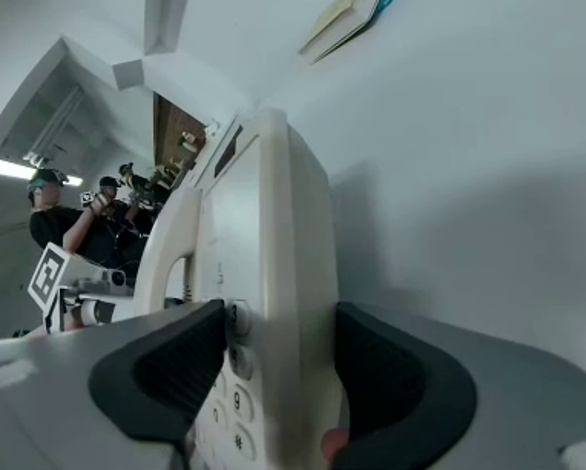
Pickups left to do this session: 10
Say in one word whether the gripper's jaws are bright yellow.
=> No
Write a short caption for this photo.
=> Gripper holding a white telephone
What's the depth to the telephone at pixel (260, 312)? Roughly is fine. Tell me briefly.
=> Looking through the camera, the telephone at pixel (260, 312) is about 9 cm away.
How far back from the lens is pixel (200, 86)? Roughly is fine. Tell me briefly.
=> Pixel (200, 86) sits 130 cm from the camera.
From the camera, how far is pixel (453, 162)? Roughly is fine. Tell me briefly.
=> The distance from the camera to pixel (453, 162) is 14 cm.
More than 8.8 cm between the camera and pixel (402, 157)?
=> Yep.
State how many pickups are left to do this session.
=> There are 10 pickups left to do this session.
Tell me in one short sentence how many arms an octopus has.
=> An octopus has eight arms.
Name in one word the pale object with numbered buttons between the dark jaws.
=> Telephone
